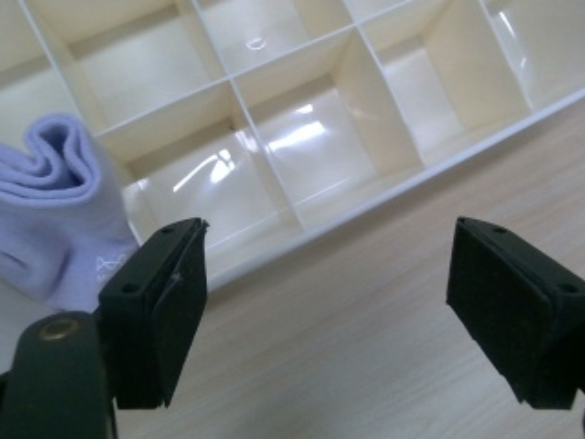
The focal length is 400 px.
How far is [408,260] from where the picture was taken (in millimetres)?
214

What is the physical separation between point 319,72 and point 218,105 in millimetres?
56

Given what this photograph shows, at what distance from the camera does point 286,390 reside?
0.657 feet

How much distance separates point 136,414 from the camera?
0.188m

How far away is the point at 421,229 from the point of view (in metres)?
0.216

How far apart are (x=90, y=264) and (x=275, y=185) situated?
85 mm

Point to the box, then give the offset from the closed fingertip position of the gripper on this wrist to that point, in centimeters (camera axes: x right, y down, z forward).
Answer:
(412, 183), offset (3.1, -1.9, 1.8)

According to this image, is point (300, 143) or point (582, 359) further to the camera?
point (300, 143)

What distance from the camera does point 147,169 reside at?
19.1 cm

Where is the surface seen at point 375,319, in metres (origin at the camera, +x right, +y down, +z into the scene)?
(0.044, 0.053, 0.210)

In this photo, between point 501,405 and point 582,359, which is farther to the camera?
point 501,405

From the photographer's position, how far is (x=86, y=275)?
0.158m

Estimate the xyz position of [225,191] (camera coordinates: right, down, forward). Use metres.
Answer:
(-0.033, -0.014, 0.197)

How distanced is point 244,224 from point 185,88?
2.87 inches

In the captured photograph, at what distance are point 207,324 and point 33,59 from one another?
0.151 meters

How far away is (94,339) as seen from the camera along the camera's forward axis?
2.43 inches

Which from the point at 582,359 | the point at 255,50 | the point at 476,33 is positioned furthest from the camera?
the point at 255,50

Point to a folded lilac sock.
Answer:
[39,220]

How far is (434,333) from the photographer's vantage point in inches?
8.48
